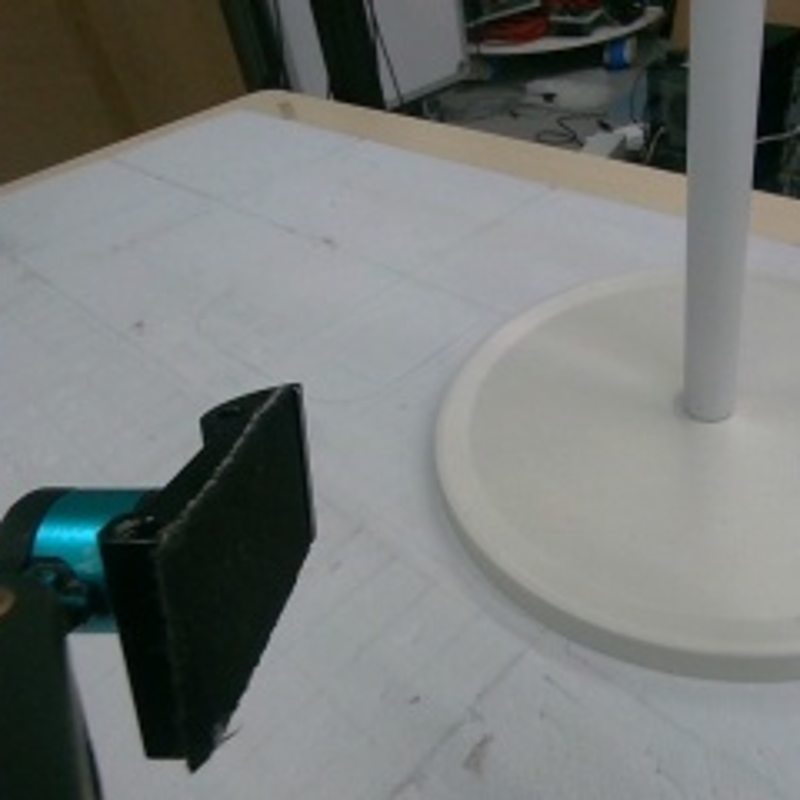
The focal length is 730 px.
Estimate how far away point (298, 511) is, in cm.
9.7
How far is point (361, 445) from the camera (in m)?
0.29
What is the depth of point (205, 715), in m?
0.07
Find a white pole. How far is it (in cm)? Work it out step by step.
Pixel: (718, 201)
Edge pixels: (688, 209), (748, 212)
Apparent span = √((748 - 688)² + (212 - 209)²) = 60 px
True span ≈ 1.8 cm
Depth = focal length × true span / apparent span = 730 × 1.8 / 60 = 21.9 cm
